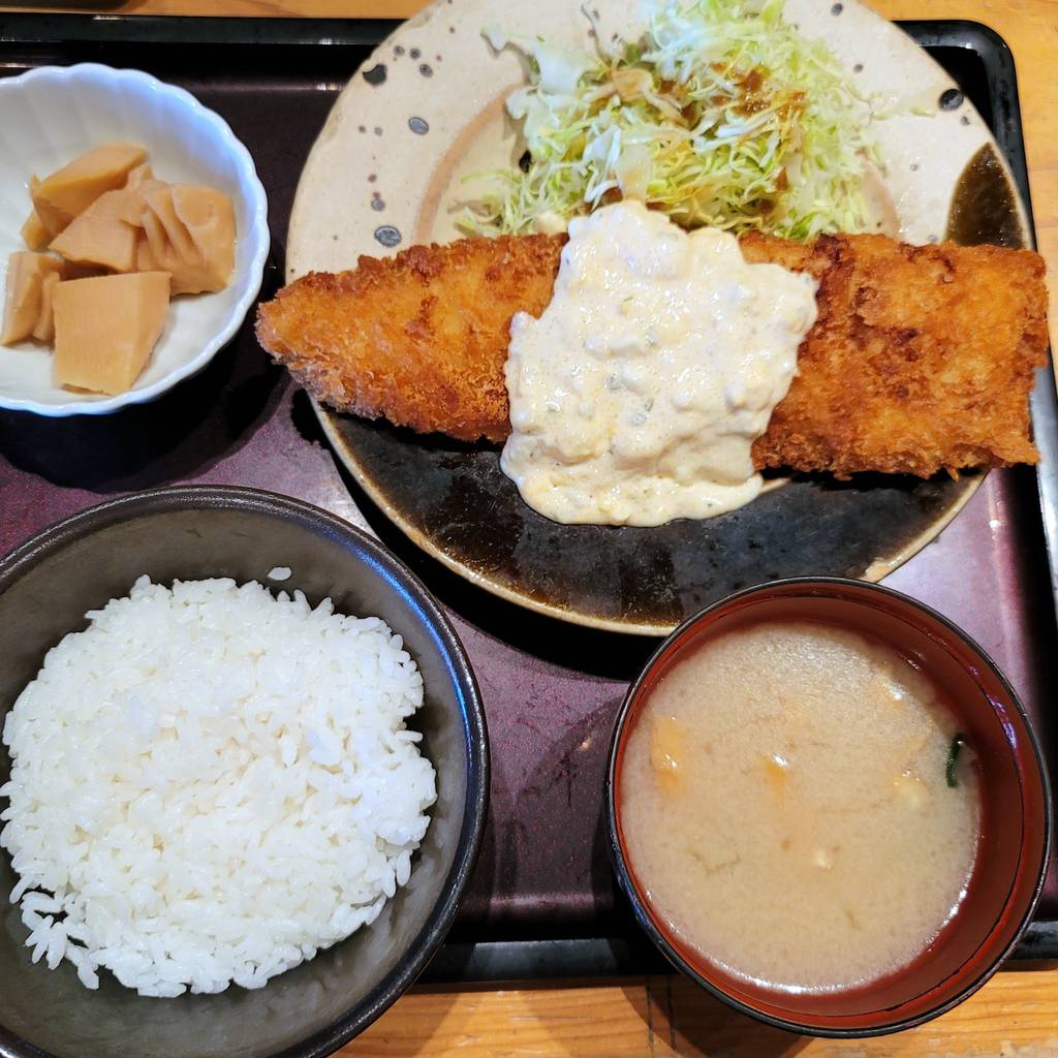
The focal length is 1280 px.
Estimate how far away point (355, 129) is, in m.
0.394
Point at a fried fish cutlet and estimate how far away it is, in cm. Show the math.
Position in the image: (839, 413)
Opposite edges: (257, 329), (1040, 361)
Size in the image = √((1040 - 257)² + (361 - 329)²) = 784 px
True size ≈ 23.4 cm
Depth = focal length × true size / size in the image = 1280 × 23.4 / 784 = 38.2 cm
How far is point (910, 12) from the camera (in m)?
0.449
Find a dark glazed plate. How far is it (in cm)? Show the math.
Position in the image: (604, 555)
Opposite edges: (287, 269), (964, 501)
Size in the image = √((964 - 287)² + (501 - 269)²) = 716 px
True size ≈ 21.5 cm
Depth = focal length × true size / size in the image = 1280 × 21.5 / 716 = 38.4 cm
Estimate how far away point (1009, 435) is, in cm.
37.9
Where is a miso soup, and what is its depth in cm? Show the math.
Position in the image: (800, 806)
Opposite edges: (695, 648), (905, 962)
Size in the image = √((905 - 695)² + (962 - 648)²) = 378 px
True size ≈ 9.6 cm
Depth = focal length × true size / size in the image = 1280 × 9.6 / 378 = 32.5 cm
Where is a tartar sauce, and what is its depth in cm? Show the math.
Position in the image: (650, 372)
Opposite edges: (558, 519), (733, 236)
Size in the image = √((733 - 558)² + (519 - 236)²) = 333 px
True size ≈ 9.8 cm
Depth = focal length × true size / size in the image = 1280 × 9.8 / 333 = 37.7 cm
